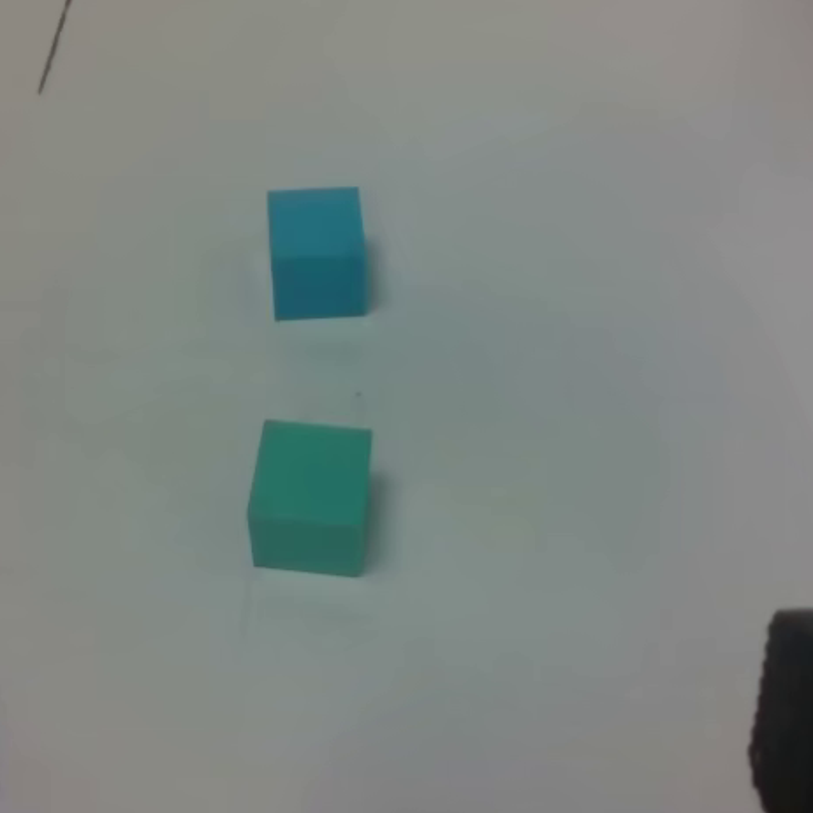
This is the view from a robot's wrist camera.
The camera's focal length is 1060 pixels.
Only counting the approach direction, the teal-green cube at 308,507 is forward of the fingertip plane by 22.2 centimetres.
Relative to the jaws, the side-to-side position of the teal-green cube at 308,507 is 0.7 centimetres to the left.
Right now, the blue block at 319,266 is 33.0 centimetres from the gripper tips.
